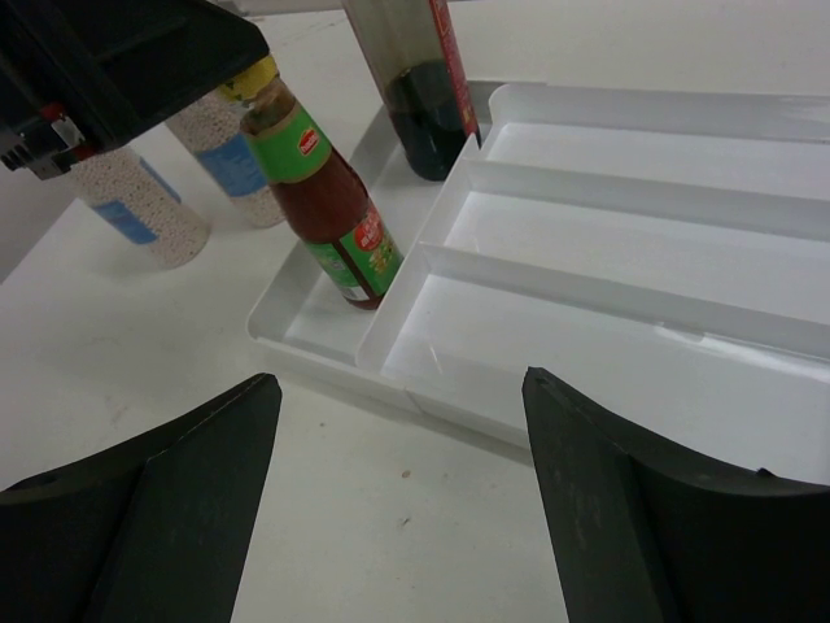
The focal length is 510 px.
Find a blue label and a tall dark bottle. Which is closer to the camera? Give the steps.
Blue label: pixel (231, 165), depth ≈ 40.4 cm
Tall dark bottle: pixel (405, 35), depth ≈ 32.0 cm
Depths: 32.0 < 40.4
Closer to the camera: tall dark bottle
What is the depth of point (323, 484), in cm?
32.1
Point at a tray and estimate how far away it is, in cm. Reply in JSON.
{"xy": [627, 243], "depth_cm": 34.0}
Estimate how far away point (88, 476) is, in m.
0.075
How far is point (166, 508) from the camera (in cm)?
8.2
